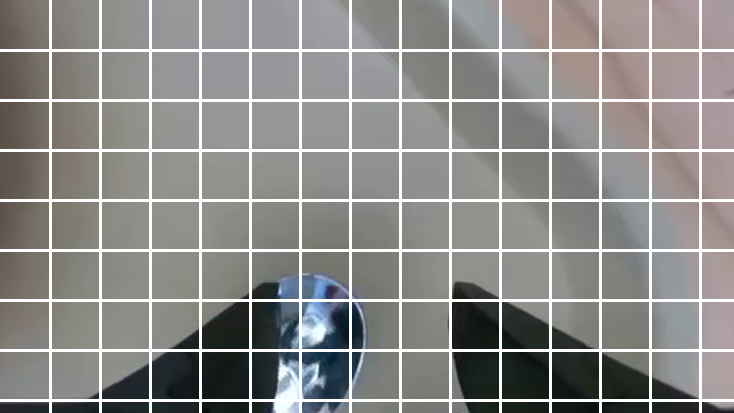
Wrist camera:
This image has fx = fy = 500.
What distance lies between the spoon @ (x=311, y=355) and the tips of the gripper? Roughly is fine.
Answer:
4 centimetres.
